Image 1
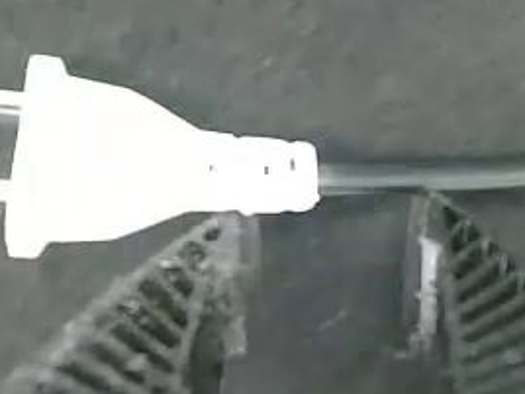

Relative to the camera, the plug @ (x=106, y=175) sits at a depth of 11.9cm.
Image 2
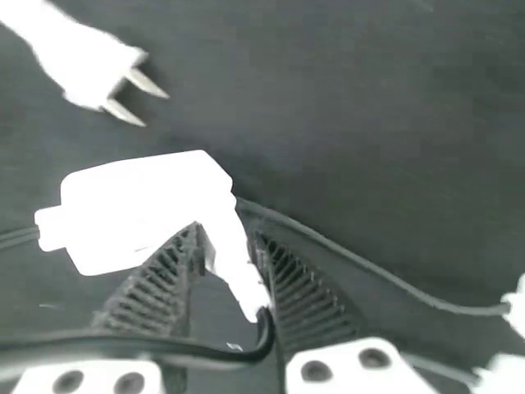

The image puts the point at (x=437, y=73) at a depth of 12.5cm.
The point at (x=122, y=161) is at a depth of 12.6cm.
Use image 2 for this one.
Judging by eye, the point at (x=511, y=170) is 13.6cm from the camera.
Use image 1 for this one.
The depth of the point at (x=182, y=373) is 9.8cm.
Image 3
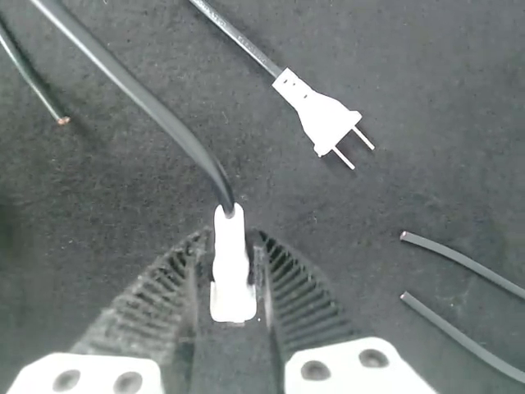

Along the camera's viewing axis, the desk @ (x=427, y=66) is 16.8cm out.
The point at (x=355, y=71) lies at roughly 16.9cm from the camera.
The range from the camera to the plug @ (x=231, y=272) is 11.5cm.
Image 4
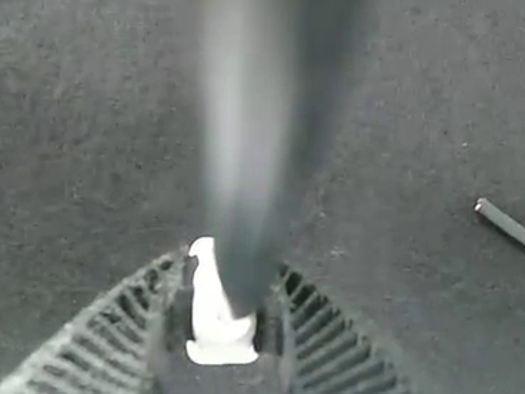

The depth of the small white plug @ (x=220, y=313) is 12.0cm.
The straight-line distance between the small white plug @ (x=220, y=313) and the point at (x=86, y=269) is 10.3cm.
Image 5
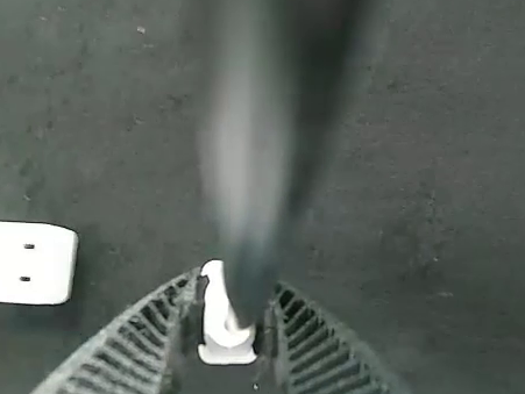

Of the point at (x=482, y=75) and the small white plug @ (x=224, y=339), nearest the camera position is the small white plug @ (x=224, y=339).
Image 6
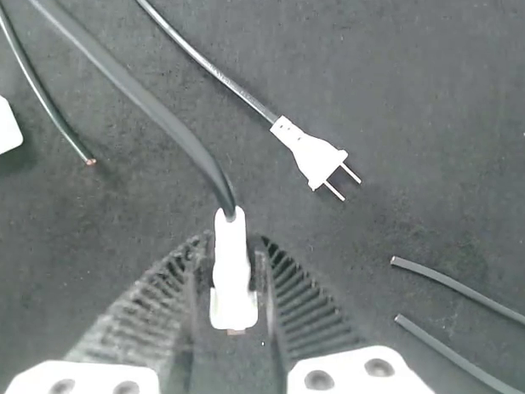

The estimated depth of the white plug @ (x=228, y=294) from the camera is 11.5cm.
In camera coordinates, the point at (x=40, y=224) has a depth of 19.7cm.
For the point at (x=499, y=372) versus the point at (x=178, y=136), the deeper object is the point at (x=499, y=372).
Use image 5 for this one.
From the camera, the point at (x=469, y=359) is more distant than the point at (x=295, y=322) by 8.6cm.
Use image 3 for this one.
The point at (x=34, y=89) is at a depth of 16.5cm.
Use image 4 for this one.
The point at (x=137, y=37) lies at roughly 21.2cm from the camera.
